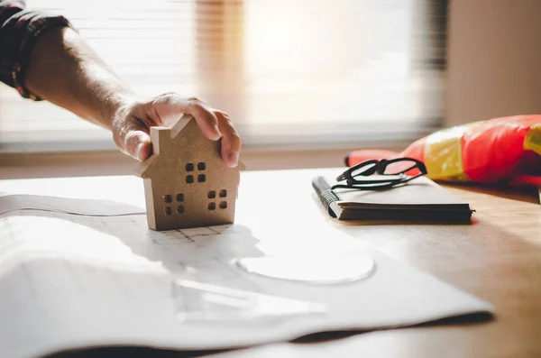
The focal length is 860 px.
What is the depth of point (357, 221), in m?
0.946
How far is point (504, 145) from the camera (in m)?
1.124
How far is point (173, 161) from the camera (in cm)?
89.6
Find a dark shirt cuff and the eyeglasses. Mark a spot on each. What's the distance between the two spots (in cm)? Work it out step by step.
Dark shirt cuff: at (29, 46), depth ≈ 117.8 cm
Eyeglasses: at (383, 174), depth ≈ 110.2 cm
Gap in the image plane ≈ 50.7 cm
Depth gap = 117.8 − 110.2 = 7.6 cm
Straight-line distance = √(gap in the image plane² + depth gap²) = √(50.7² + 7.6²) = 51.3 cm
